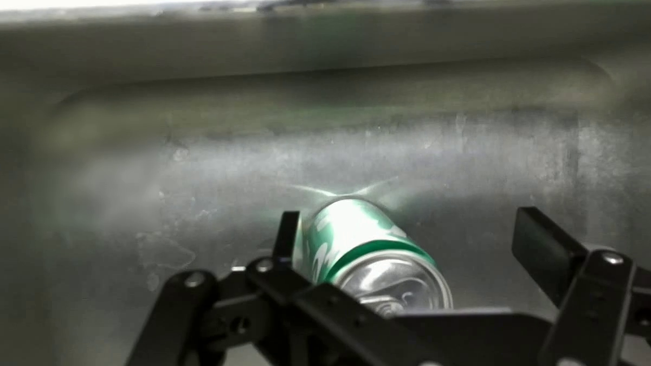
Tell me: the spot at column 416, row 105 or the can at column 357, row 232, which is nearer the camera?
The can at column 357, row 232.
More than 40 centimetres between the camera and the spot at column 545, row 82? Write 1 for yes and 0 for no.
0
